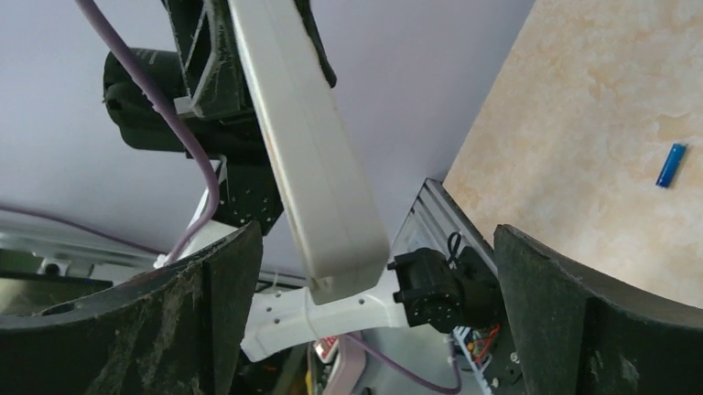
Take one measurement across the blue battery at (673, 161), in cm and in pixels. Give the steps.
True size ~ 4.4 cm
Endpoints: (661, 187), (681, 144)
Size in pixels = sqrt((681 - 661)**2 + (187 - 144)**2) = 47 px
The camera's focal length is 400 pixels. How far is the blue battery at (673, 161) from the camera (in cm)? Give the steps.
Distance from the camera = focal length * true size / size in pixels = 400 * 4.4 / 47 = 37.4 cm
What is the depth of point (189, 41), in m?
0.19
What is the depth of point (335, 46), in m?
0.64
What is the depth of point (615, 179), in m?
0.42
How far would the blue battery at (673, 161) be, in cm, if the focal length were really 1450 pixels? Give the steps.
Distance from the camera = focal length * true size / size in pixels = 1450 * 4.4 / 47 = 135.7 cm
